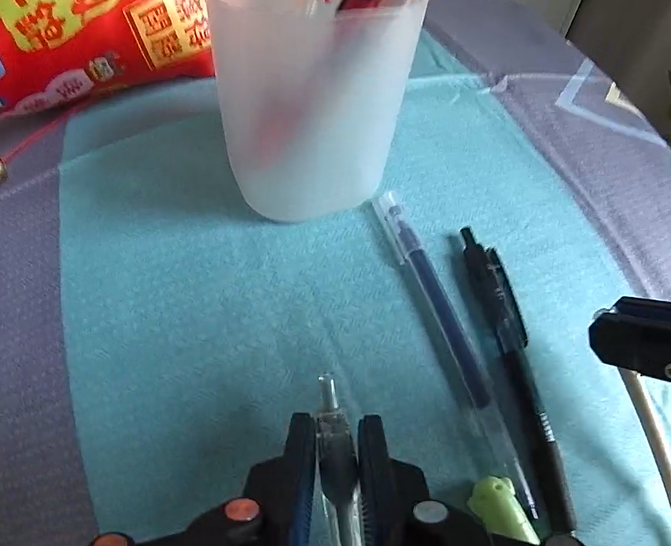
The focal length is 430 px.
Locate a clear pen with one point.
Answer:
(349, 535)

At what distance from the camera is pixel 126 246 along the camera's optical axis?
0.167 m

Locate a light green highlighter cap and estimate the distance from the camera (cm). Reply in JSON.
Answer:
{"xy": [498, 504], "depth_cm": 11.6}

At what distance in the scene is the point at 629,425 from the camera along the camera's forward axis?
0.460 feet

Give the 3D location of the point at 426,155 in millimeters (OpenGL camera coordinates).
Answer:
(45, 59, -206)

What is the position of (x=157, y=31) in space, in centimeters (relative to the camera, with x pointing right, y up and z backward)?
(-9.0, 12.6, -18.2)

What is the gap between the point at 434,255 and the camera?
0.175m

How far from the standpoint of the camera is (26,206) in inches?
6.91

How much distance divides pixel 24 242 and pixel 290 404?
0.485 feet

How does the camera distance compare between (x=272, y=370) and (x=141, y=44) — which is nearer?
(x=272, y=370)

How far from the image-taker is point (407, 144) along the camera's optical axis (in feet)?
0.685

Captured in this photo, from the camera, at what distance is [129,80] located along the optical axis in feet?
0.677

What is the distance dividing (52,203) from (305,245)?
130 millimetres

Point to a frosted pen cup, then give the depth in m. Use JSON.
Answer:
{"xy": [316, 101], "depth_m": 0.128}

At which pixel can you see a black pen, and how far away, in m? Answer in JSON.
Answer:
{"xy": [515, 367], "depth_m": 0.146}

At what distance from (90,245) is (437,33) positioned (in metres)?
0.271

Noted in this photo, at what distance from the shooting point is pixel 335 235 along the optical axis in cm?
17.7

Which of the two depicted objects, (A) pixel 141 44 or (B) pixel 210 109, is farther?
(B) pixel 210 109

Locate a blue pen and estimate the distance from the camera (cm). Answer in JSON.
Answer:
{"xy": [442, 318], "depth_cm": 15.8}

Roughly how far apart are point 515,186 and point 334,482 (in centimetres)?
16.6

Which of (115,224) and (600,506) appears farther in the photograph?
(115,224)

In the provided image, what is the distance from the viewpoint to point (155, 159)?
193mm
